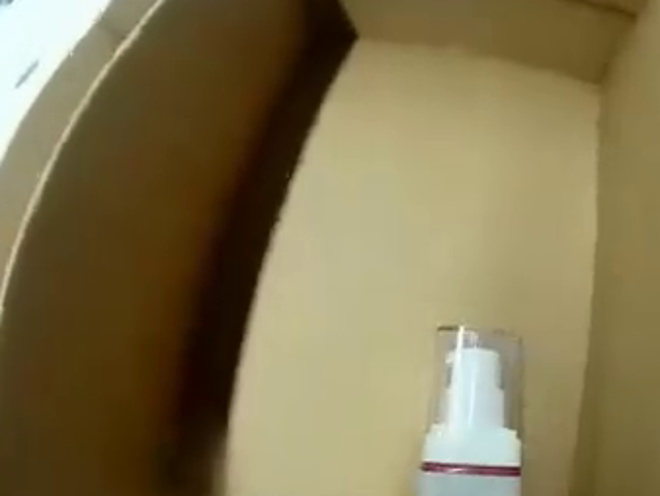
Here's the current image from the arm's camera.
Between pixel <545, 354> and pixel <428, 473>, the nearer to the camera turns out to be pixel <428, 473>.
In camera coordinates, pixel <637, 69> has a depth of twelve centimetres.
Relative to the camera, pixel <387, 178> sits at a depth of sixteen centimetres.
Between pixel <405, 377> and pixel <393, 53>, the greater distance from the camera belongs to pixel <393, 53>.
